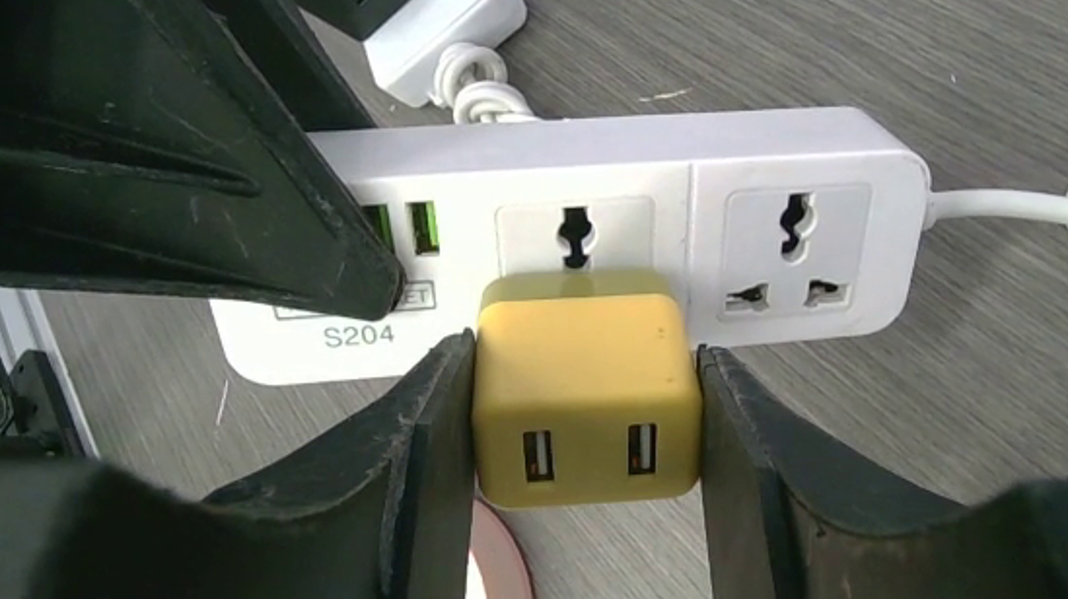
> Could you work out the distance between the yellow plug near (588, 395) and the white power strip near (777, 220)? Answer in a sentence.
That's roughly 0.064 m.
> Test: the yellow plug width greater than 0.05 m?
No.
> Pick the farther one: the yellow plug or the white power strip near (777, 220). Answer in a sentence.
The white power strip, it's more distant.
